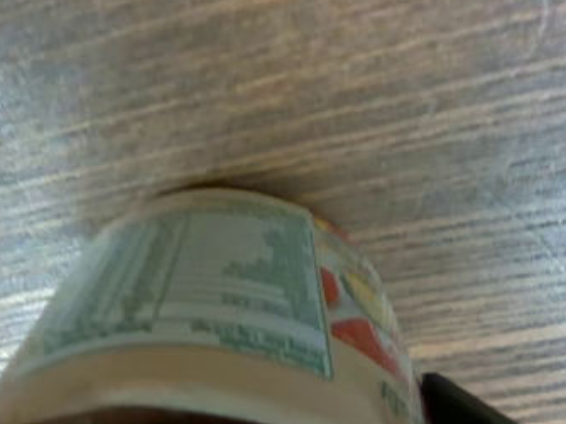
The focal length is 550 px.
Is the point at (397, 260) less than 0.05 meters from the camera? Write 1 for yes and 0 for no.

0

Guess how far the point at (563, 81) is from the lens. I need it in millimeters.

99 millimeters.

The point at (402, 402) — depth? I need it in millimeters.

77 millimeters.

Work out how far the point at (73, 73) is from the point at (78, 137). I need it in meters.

0.012 meters.

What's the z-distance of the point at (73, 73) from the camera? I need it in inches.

3.8 inches.

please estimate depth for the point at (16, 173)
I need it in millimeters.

103 millimeters.

